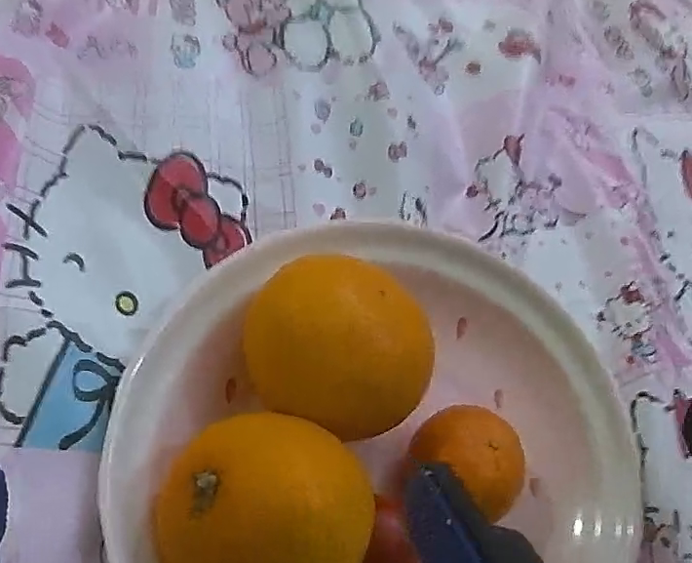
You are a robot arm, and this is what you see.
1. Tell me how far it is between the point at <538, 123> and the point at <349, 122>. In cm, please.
12.0 centimetres.
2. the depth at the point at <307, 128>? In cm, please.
26.7 centimetres.
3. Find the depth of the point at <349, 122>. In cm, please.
27.1 centimetres.
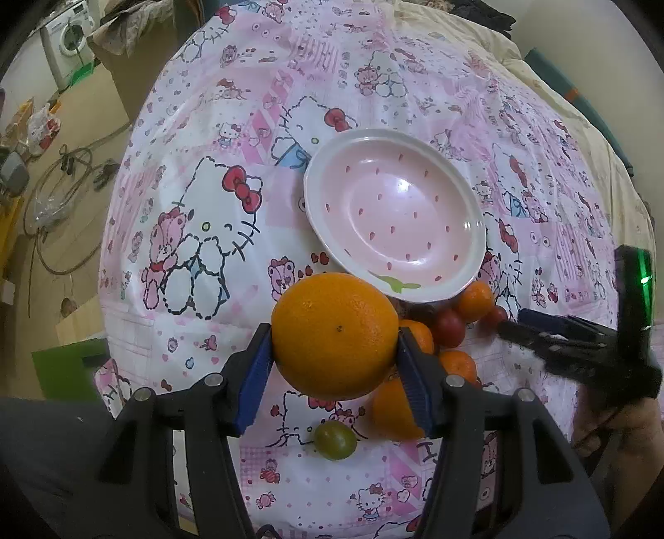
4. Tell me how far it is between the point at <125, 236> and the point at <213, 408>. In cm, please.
21.6 centimetres.
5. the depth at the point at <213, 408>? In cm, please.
6.1 centimetres.
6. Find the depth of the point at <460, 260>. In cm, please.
23.9 centimetres.
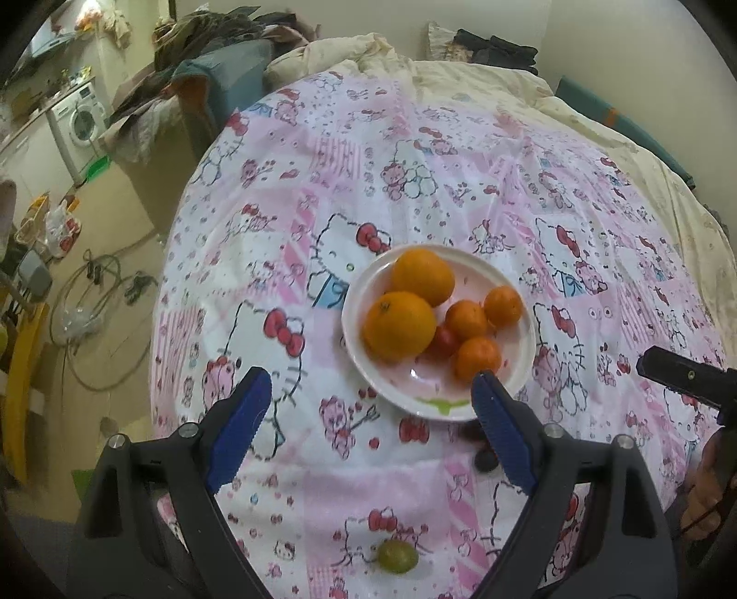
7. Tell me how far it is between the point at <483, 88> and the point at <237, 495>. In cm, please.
135.1 centimetres.
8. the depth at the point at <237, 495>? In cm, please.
16.0 centimetres.
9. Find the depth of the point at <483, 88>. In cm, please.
86.6 centimetres.
